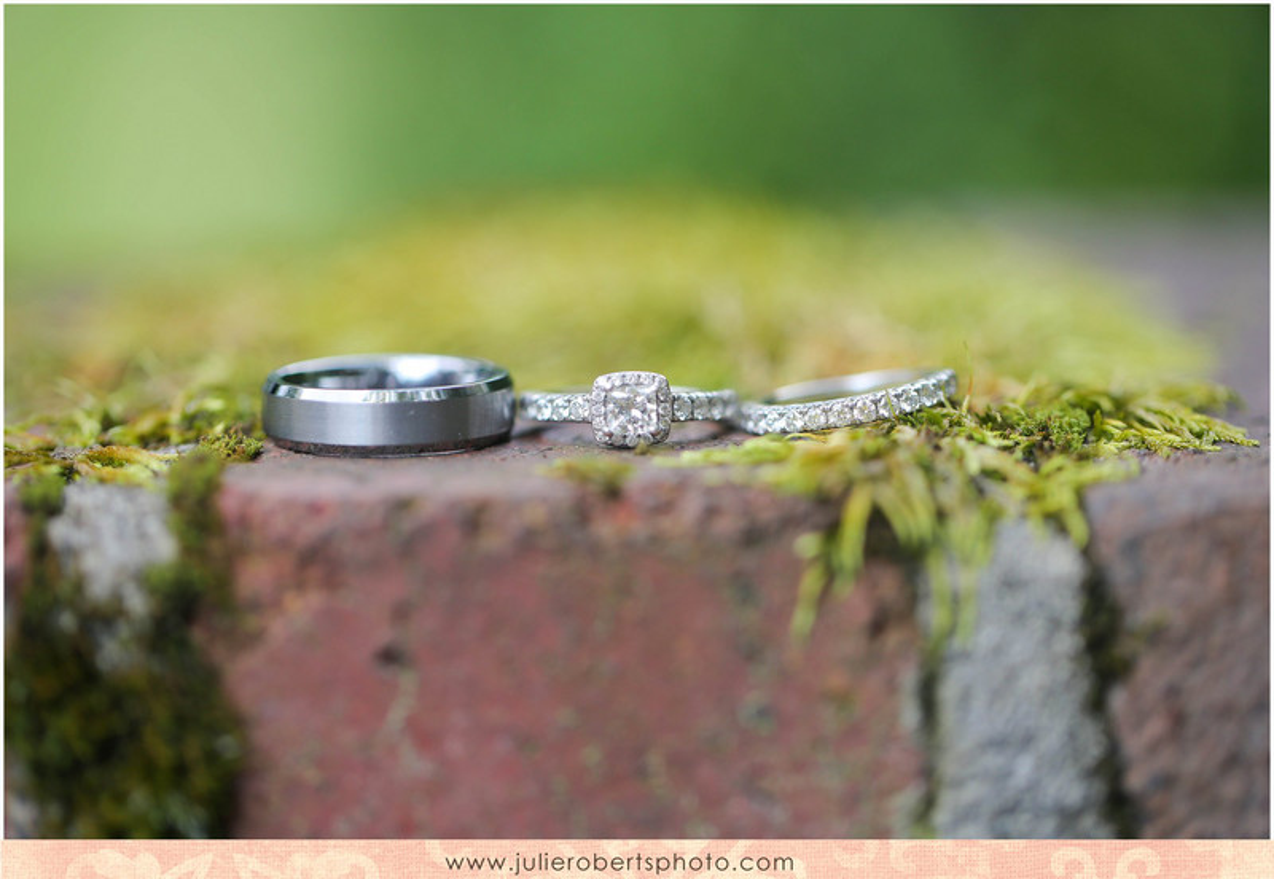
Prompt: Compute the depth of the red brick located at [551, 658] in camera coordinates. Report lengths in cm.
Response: 11.5 centimeters

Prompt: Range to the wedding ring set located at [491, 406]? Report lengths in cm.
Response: 13.4 centimeters

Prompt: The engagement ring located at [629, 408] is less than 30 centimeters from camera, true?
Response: yes

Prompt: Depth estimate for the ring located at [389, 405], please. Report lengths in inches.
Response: 5.1 inches

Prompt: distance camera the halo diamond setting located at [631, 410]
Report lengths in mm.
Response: 131 millimeters

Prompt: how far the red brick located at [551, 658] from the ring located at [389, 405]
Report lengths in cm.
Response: 2.9 centimeters

